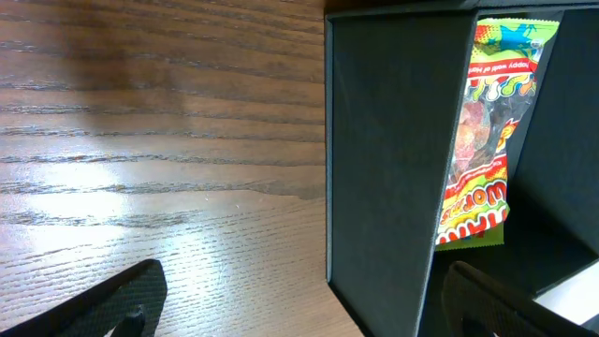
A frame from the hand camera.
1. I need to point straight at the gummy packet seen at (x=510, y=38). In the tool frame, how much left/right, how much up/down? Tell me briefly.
Shift 12.5cm to the right and 6.3cm up.
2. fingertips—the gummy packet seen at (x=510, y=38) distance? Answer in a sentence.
Right now, the gummy packet seen at (x=510, y=38) is 18.7cm from the gripper tips.
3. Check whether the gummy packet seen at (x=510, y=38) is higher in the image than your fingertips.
Yes.
